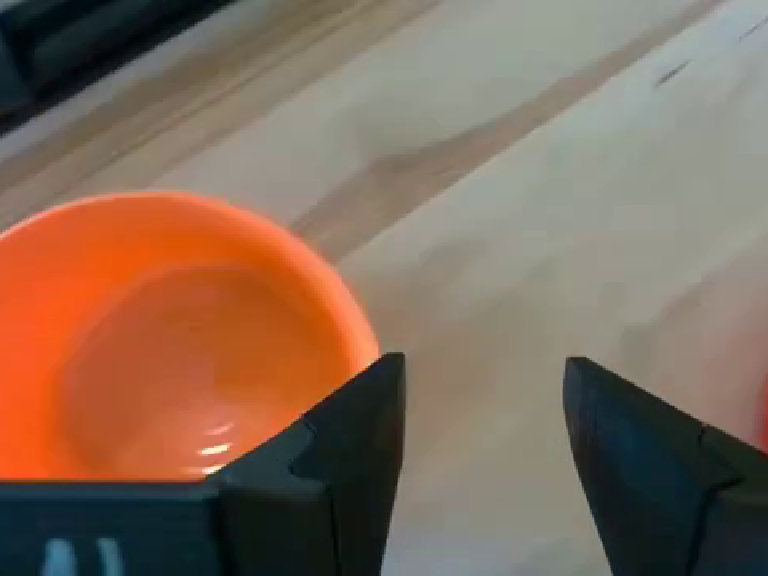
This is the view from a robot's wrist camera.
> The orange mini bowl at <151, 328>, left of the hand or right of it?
Left.
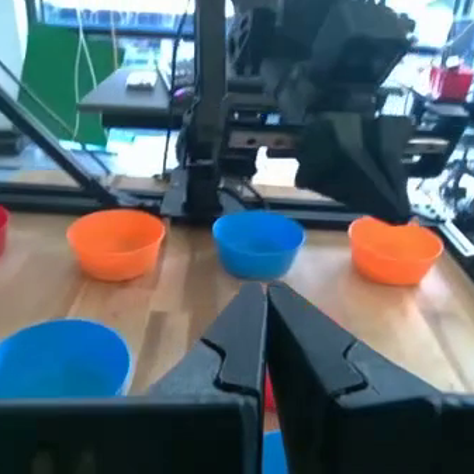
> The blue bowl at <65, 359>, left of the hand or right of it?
Left.
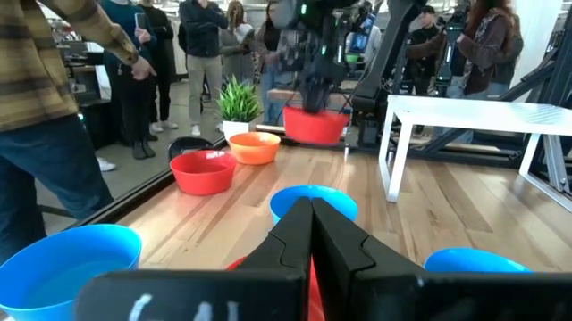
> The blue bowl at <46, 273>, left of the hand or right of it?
Left.
